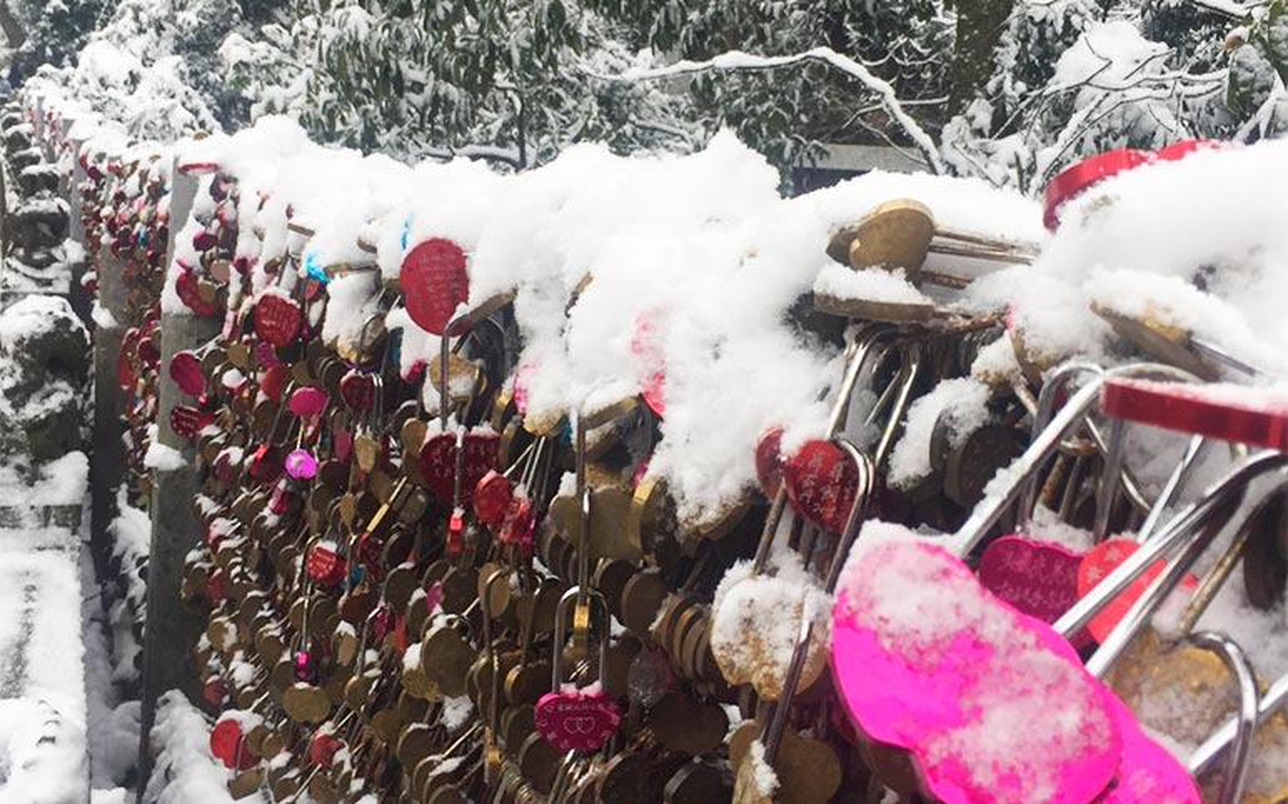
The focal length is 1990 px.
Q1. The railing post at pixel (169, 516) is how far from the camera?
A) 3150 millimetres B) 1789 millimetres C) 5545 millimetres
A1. A

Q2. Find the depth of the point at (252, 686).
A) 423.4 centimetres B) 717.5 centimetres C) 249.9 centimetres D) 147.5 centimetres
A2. C

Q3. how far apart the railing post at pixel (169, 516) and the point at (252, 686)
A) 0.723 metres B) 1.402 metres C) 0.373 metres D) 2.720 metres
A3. A

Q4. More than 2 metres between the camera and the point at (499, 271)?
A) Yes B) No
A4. B

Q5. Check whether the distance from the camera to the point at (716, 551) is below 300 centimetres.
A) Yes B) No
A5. A

